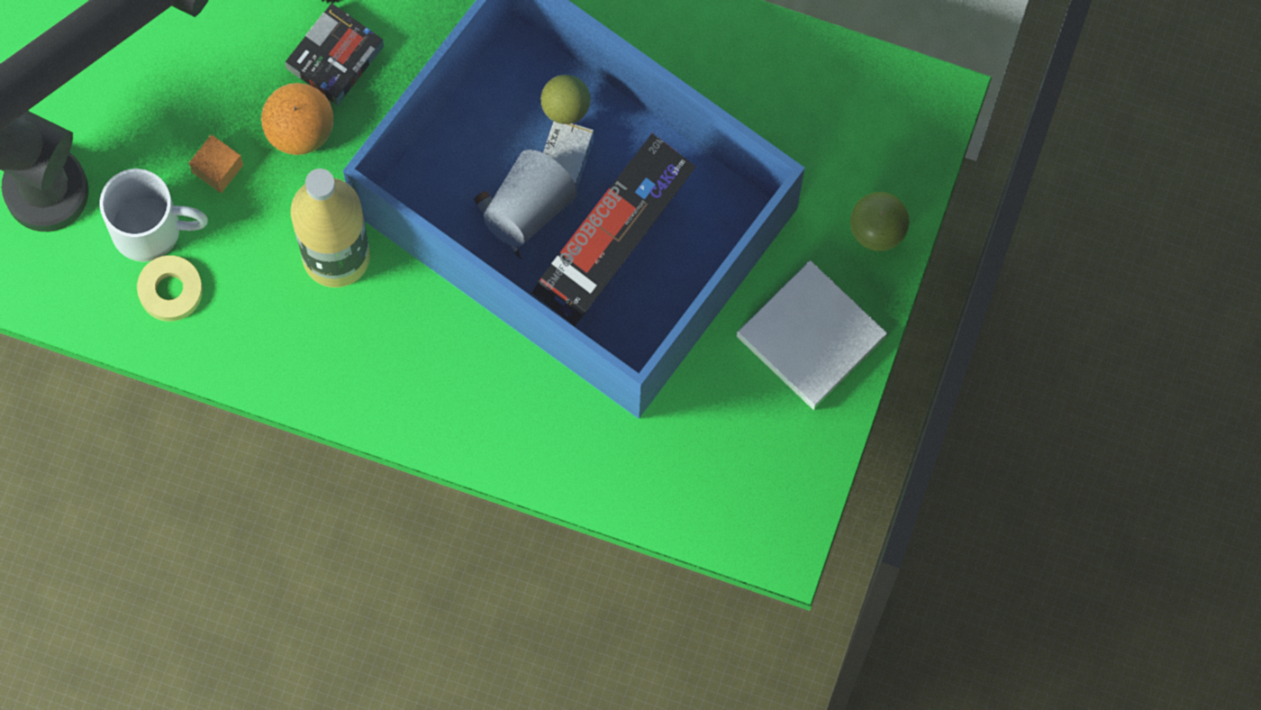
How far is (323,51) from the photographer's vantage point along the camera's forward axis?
484.0 centimetres

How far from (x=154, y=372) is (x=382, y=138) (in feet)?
1.23

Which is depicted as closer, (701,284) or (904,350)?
(701,284)

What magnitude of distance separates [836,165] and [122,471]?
1168 mm

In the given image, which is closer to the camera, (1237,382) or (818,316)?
(818,316)

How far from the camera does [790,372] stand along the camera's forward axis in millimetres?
4768

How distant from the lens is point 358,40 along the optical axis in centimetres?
484.3

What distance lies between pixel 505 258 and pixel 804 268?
0.33m

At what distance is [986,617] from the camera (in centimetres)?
548.7

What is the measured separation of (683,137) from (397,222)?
357mm

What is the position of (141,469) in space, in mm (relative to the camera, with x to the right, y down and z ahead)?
(-626, 147, 5521)

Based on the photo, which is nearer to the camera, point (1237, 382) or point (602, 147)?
point (602, 147)

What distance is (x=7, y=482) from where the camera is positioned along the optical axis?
18.095 feet

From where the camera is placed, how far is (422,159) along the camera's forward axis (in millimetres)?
4839

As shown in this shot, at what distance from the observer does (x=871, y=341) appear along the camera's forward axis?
4.78 meters

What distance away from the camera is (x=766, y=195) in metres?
4.83

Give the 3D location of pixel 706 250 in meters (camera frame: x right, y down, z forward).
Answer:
(0.085, -0.116, 4.818)
